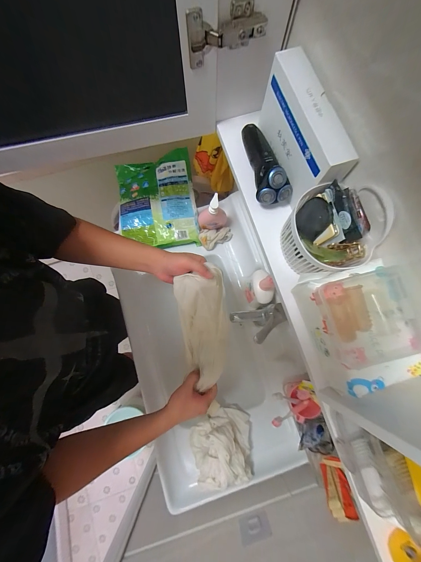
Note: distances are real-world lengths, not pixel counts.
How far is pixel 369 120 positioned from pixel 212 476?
2.446 ft

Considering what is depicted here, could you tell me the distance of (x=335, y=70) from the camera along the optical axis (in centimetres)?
27.4

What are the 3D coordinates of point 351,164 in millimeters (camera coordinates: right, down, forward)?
(178, -147, 279)

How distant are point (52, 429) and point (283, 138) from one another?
556 millimetres

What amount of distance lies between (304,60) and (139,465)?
1759 mm

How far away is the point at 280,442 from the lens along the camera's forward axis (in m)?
0.63

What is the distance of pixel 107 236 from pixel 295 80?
1.286ft

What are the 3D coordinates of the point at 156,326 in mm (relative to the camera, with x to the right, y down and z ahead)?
(-191, 160, 775)

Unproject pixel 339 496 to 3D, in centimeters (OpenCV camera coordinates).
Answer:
(26.7, 44.6, 45.7)

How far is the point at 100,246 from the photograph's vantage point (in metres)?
0.43

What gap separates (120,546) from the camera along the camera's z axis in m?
0.55

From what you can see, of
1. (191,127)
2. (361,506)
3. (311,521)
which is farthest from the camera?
(311,521)

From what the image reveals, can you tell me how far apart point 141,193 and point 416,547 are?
2.915 feet

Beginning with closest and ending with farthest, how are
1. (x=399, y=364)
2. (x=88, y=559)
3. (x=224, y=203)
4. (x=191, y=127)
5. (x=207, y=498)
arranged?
(x=399, y=364) < (x=191, y=127) < (x=207, y=498) < (x=224, y=203) < (x=88, y=559)

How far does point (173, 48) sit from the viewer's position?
28.5 cm

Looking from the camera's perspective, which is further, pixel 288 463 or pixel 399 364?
pixel 288 463

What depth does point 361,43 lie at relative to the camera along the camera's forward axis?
23.0 cm

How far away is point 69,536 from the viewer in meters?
1.21

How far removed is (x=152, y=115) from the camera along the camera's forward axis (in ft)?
1.25

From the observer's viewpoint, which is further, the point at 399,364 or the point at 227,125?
the point at 227,125

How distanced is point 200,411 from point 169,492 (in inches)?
11.57

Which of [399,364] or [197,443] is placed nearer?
[399,364]

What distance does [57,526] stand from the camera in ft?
4.04
